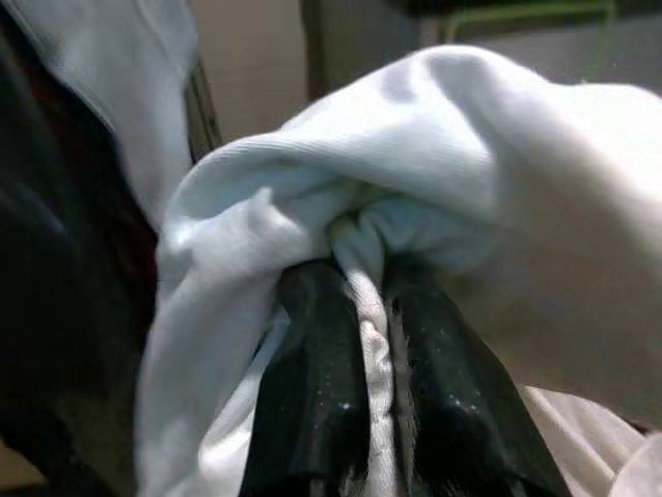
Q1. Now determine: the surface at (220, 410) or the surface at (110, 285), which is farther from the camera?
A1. The surface at (110, 285).

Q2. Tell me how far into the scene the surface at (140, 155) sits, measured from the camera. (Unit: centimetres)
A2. 26 cm.

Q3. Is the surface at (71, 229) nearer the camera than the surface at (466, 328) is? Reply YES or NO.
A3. NO.

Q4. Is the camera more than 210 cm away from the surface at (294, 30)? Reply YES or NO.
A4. NO.

